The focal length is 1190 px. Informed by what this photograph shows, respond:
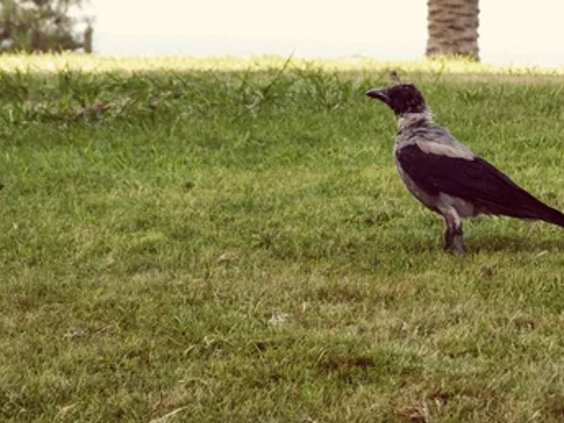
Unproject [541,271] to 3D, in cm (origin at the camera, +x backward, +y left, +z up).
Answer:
(-673, -148, -34)

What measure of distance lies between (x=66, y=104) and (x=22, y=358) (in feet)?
24.8

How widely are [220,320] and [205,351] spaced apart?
41 centimetres

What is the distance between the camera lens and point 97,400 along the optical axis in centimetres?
500

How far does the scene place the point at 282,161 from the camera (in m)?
10.7

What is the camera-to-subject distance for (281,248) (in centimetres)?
764

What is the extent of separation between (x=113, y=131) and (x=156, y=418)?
767cm

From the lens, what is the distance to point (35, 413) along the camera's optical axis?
493 cm

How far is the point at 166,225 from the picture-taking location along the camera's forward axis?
27.5ft

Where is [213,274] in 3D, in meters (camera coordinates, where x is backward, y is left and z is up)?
(-7.01, 0.40, -0.37)

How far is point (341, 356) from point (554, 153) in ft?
18.8

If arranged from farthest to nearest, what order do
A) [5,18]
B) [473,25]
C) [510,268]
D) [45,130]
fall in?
[5,18] > [473,25] > [45,130] > [510,268]

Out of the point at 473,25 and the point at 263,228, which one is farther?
the point at 473,25

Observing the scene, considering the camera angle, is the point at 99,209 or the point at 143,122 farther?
the point at 143,122

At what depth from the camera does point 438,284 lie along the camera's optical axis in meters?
6.58

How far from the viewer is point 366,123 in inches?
481

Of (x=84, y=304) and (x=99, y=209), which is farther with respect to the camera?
(x=99, y=209)

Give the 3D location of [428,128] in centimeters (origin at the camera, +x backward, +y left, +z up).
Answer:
(-741, -92, 52)

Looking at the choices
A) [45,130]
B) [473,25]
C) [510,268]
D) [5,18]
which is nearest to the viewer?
[510,268]

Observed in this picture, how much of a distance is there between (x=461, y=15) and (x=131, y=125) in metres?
8.62

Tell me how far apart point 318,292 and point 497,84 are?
8.42m

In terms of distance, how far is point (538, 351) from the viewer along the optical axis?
5.37 meters

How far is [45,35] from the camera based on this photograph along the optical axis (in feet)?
116
